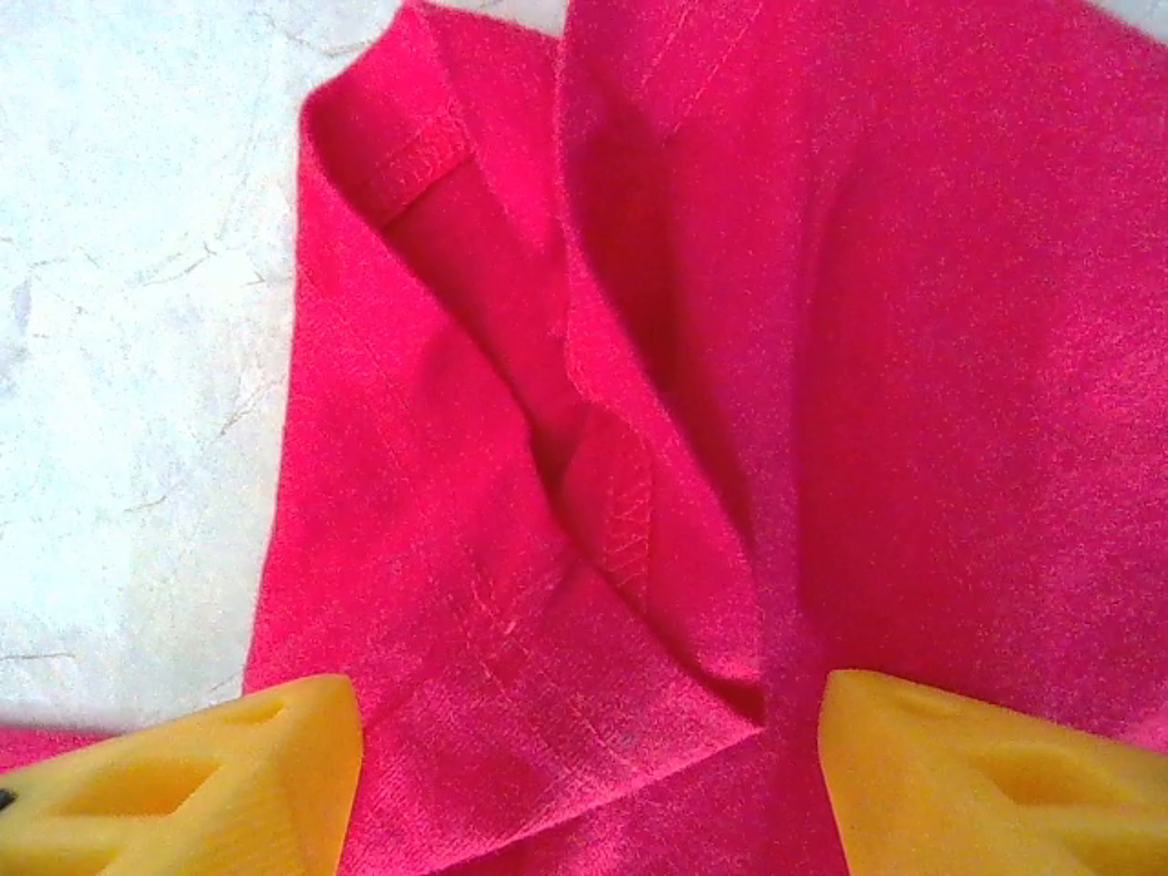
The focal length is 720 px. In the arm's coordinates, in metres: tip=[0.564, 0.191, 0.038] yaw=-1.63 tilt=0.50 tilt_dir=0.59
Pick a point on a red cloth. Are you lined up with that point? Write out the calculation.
Red cloth: pixel (732, 342)
Where the gripper would land: (595, 699)
Error right in the image ≈ 0.017 m
Error up in the image ≈ 0.047 m
Image right, in the arm's axes = (cos(yaw), sin(yaw)) = (cos(-1.63), sin(-1.63)) = (-0.059, -0.998)
Image up, in the arm's axes = (-sin(yaw), cos(yaw)) = (0.998, -0.059)
Move = error right × image right + error up × image up = 0.017 × (-0.059, -0.998) + 0.047 × (0.998, -0.059) = (0.046, -0.020) m
Target = tip + move = (0.564, 0.191) + (0.046, -0.020) = (0.610, 0.171) m
Length of the move = √(0.046² + (-0.020)²) = 0.050 m
Lined up (within 0.02 m)? 0.050 ≥ 0.02, so no
